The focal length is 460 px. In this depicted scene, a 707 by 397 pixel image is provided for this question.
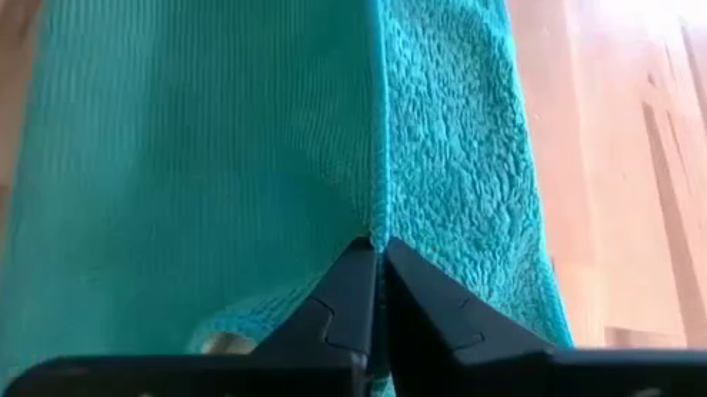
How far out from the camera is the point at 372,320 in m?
0.072

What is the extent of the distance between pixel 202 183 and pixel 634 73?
0.222 meters

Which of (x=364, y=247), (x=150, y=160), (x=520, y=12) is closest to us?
(x=364, y=247)

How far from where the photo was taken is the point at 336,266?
0.290ft

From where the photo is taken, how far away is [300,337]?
0.062 meters

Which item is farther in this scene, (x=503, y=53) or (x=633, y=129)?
(x=633, y=129)

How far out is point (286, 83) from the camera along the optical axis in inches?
5.58

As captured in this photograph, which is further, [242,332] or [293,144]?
[293,144]

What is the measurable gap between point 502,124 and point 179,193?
108 mm

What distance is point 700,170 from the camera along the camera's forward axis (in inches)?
9.13

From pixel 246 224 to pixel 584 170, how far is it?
14.7cm

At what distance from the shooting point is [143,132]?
0.416 ft

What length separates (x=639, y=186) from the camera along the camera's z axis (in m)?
0.210

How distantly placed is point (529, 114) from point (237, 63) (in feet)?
0.403

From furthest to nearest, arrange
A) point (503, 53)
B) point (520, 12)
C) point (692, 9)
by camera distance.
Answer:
point (692, 9), point (520, 12), point (503, 53)

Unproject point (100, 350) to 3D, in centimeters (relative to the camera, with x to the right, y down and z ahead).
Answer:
(-6.1, 3.7, 10.9)

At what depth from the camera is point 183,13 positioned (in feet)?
0.459

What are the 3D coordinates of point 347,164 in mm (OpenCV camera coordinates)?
(-2, -10, 134)

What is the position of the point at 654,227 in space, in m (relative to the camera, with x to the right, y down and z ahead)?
(0.129, 0.012, 0.205)

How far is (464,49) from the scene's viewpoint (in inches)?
6.51

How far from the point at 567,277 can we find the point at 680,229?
0.076m

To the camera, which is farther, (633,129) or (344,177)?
(633,129)

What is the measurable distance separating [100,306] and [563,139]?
18.3 cm
